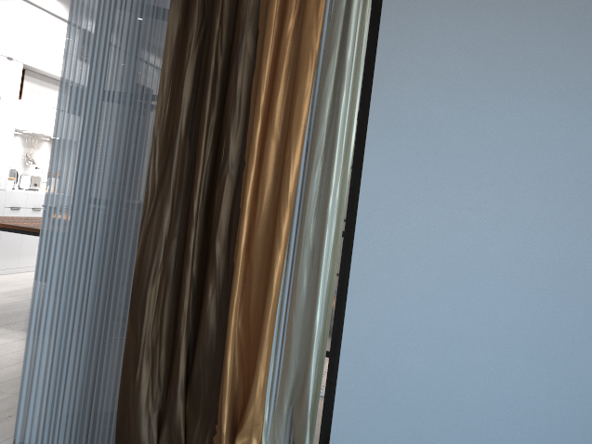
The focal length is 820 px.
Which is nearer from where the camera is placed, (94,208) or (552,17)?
(552,17)

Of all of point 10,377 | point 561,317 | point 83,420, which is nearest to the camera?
point 561,317

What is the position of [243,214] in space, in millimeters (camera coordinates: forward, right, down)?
(3302, -213, -32)

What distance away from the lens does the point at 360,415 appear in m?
3.37

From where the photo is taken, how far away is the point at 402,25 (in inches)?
132

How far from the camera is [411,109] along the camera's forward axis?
3.33 m

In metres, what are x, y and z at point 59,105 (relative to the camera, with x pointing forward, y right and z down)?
(3.58, -1.05, -0.52)

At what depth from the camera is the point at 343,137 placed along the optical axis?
3325mm

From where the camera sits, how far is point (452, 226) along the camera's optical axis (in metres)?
3.30

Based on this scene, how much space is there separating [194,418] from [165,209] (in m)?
0.85

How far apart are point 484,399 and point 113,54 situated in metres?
2.10

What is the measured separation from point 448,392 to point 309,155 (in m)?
1.07

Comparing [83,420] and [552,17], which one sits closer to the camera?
[552,17]

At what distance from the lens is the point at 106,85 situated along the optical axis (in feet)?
11.6

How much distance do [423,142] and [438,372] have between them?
91 centimetres

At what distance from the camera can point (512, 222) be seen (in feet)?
10.7

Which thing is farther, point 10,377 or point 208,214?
point 10,377

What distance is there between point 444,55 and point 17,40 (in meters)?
6.68

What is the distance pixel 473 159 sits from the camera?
10.8ft

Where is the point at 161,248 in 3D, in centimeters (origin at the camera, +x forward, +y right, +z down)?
(333, -55, 11)

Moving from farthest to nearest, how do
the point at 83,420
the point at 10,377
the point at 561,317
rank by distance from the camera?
the point at 10,377
the point at 83,420
the point at 561,317

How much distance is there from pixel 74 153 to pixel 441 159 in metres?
1.58

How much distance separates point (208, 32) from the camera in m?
3.39
